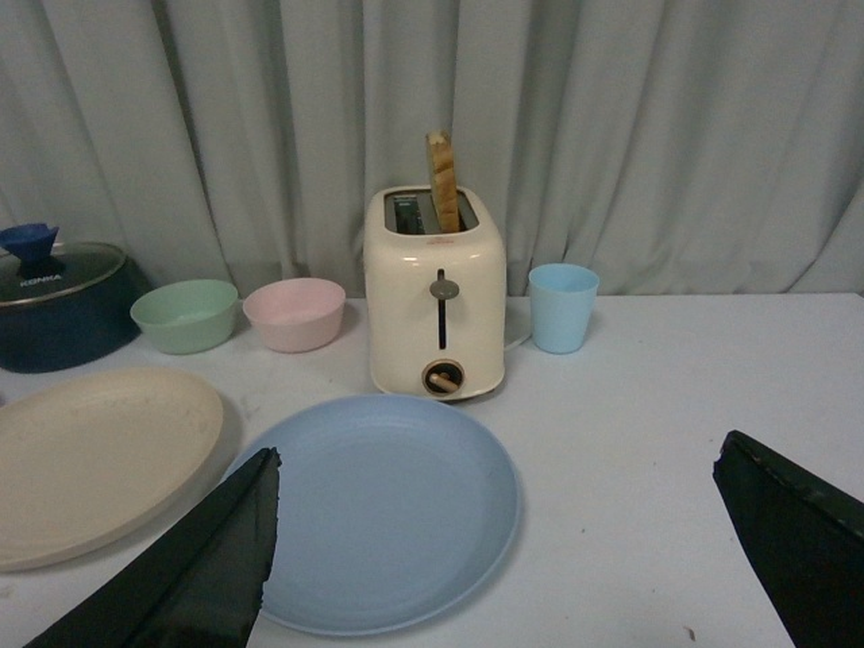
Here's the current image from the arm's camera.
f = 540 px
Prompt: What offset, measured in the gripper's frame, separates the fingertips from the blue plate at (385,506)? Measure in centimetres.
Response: 4.6 cm to the left, 26.0 cm down and 21.9 cm forward to get there.

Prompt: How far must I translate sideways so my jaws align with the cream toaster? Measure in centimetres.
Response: Just about 0.7 cm to the left.

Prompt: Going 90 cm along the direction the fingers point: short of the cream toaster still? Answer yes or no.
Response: No

